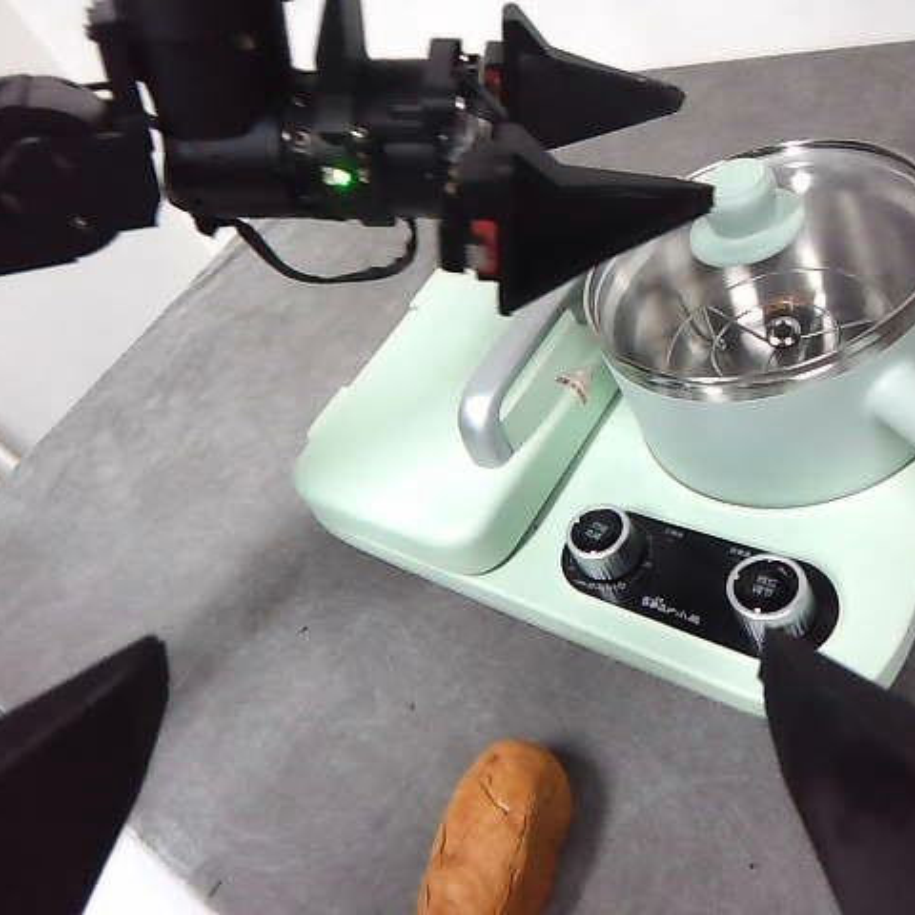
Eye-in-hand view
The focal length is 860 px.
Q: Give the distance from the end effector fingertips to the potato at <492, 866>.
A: 28.4 cm
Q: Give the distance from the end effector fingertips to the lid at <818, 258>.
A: 32.7 cm
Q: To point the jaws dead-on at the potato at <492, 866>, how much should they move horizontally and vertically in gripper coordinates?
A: right by 1.2 cm, down by 22.4 cm
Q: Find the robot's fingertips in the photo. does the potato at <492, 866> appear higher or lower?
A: lower
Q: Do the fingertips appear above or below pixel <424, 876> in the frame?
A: above
